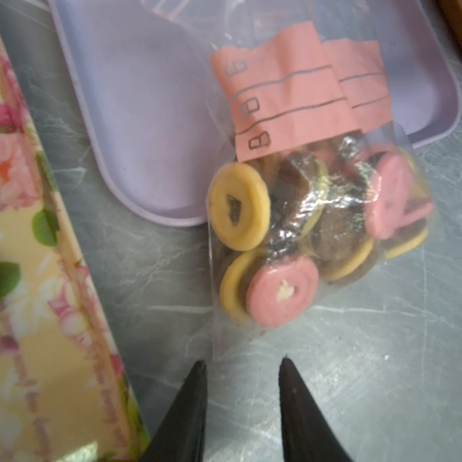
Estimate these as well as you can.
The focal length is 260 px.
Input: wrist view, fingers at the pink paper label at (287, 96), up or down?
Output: up
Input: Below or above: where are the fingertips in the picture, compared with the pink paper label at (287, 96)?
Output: Below.
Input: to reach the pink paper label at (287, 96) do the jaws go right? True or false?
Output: True.
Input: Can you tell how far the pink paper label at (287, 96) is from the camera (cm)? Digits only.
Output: 9.1
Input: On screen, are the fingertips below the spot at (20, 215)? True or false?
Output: True.
